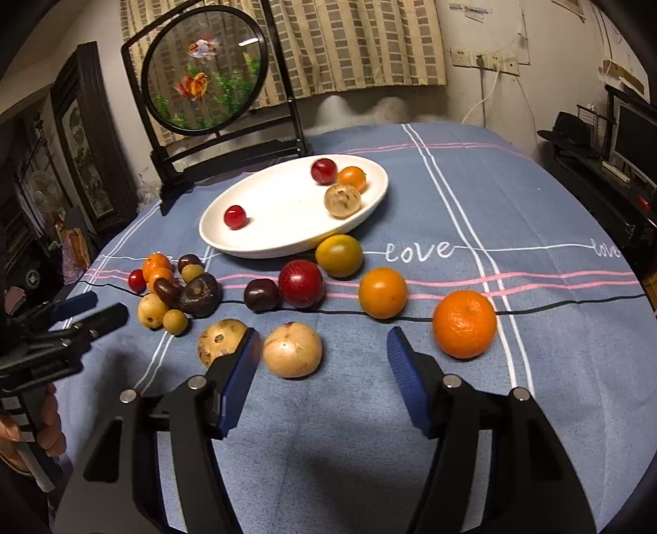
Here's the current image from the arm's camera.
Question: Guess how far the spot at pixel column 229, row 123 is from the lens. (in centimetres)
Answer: approx. 42.5 cm

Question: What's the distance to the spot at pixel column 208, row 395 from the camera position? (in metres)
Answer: approx. 0.069 m

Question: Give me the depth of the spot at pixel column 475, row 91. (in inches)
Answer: approx. 29.0 in

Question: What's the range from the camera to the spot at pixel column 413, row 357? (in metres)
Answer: approx. 0.091 m

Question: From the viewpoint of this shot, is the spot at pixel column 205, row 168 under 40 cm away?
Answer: no

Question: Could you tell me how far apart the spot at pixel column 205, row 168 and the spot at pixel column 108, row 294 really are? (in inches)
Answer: approx. 13.6 in

